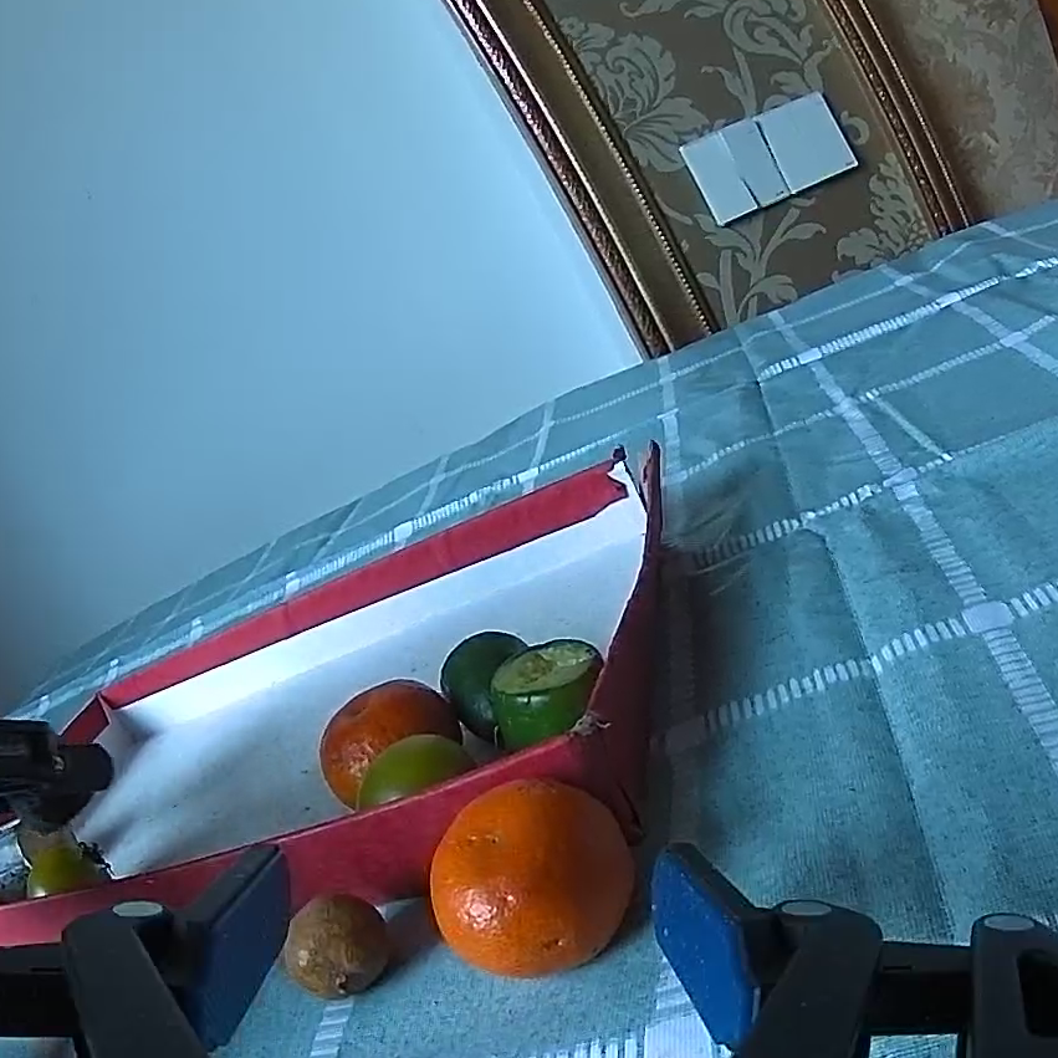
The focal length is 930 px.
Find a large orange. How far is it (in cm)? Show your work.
Location: (533, 864)
Opposite edges: (430, 878), (633, 878)
Size in pixels = 633 − 430 = 203 px
Physical size ≈ 4.3 cm
Distance from the camera = focal length × physical size / size in pixels = 930 × 4.3 / 203 = 19.7 cm
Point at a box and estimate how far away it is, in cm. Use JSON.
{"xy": [216, 730], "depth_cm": 44.0}
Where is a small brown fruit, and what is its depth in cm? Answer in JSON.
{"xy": [333, 954], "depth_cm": 21.7}
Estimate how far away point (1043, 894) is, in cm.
14.3
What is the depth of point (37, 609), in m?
1.034
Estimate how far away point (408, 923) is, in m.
0.241
